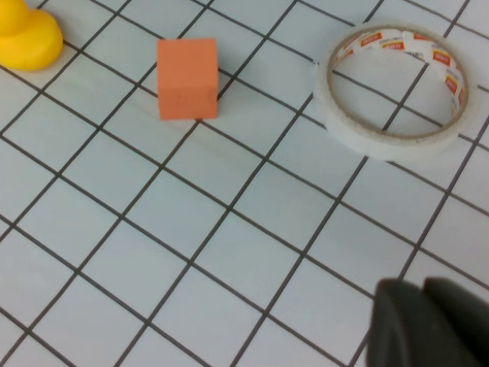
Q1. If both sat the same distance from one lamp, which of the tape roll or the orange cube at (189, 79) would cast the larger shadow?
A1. The tape roll

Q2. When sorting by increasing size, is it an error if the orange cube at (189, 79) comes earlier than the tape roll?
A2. No

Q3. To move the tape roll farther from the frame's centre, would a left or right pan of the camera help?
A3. Left

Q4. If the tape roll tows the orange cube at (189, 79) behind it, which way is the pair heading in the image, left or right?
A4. Right

